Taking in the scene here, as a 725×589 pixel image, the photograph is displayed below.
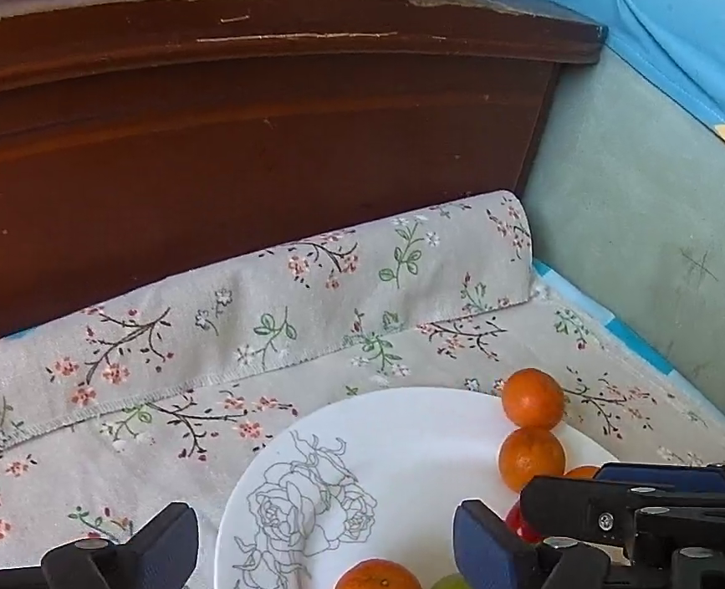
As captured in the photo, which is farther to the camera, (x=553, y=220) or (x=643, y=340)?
(x=553, y=220)

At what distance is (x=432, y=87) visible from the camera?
1.113 feet

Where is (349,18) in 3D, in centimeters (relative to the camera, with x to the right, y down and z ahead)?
(-0.5, -12.6, 26.5)

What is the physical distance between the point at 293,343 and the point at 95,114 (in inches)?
5.93

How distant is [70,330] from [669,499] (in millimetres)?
238

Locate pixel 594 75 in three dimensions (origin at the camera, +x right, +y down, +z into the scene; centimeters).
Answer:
(16.2, -15.5, 39.8)

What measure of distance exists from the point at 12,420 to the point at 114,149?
4.98 inches

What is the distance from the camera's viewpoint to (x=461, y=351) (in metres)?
0.355

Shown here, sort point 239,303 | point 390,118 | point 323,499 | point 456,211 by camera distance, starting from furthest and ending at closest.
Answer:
point 456,211
point 390,118
point 239,303
point 323,499

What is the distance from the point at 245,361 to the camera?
307 mm

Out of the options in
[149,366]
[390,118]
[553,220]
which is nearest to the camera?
[149,366]

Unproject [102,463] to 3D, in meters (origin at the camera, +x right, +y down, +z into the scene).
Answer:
(-0.111, 0.071, 0.243)

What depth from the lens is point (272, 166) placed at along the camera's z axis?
306 millimetres

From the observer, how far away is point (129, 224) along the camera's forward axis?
276mm

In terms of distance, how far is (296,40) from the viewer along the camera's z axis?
256 millimetres

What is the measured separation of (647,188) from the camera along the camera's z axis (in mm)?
383

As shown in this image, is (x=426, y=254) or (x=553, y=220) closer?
(x=426, y=254)

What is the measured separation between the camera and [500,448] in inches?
10.50

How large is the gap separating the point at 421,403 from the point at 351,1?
7.47 inches

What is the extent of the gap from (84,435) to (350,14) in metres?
0.224

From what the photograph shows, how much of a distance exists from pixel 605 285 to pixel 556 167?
0.306 feet

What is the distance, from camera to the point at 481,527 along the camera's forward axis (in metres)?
0.125
